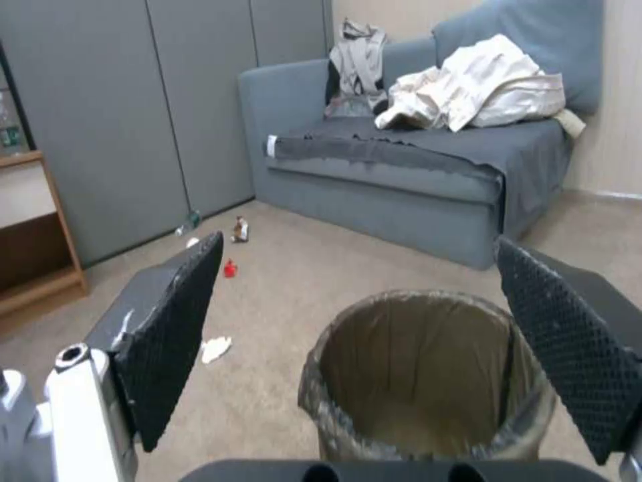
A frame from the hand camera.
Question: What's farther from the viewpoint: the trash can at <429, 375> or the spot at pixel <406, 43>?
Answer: the spot at pixel <406, 43>

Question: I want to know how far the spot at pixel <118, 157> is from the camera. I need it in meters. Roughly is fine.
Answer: 1.6 m

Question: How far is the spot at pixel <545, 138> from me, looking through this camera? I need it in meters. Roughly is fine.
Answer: 1.1 m

